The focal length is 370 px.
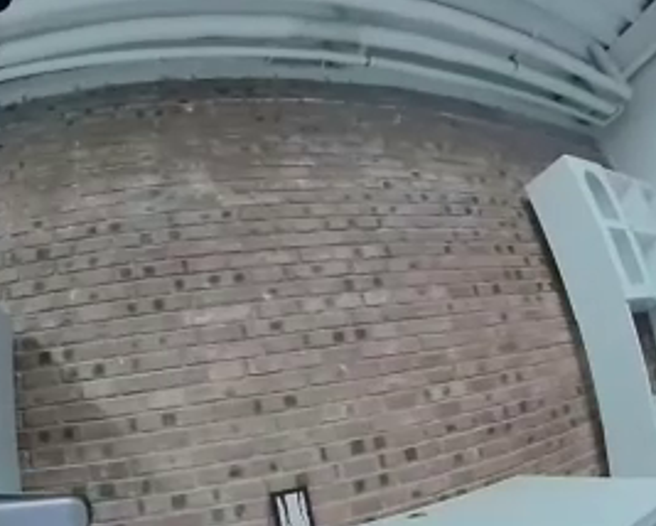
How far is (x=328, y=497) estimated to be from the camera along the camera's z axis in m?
0.945

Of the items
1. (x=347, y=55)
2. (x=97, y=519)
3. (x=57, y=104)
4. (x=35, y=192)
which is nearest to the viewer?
(x=97, y=519)

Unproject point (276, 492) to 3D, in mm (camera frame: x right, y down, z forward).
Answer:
(-125, 636, 902)

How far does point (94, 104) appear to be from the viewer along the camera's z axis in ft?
4.486

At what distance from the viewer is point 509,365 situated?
1.398m

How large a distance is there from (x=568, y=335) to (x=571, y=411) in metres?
0.341

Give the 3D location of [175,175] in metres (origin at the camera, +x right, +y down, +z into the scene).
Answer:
(-0.528, -0.333, 1.297)

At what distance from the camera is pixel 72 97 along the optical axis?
136.1cm

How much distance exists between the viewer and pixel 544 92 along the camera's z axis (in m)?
2.241

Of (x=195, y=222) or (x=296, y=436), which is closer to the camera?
(x=296, y=436)

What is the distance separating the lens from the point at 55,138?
1.235 metres

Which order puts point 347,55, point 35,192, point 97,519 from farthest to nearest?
1. point 347,55
2. point 35,192
3. point 97,519

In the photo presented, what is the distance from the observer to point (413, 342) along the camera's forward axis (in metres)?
1.288

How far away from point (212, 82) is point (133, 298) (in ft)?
3.498

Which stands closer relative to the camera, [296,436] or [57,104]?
[296,436]

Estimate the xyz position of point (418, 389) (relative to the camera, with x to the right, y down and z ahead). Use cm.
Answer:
(31.6, 40.7, 121.1)

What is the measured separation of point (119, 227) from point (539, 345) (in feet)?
5.483

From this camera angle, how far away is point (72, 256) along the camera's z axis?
1.037 metres

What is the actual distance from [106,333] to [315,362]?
65.0 centimetres

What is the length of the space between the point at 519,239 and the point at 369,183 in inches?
29.80

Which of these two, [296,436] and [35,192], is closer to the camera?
[296,436]

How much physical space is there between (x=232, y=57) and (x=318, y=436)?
1.522 m

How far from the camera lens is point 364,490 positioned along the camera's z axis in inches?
39.04
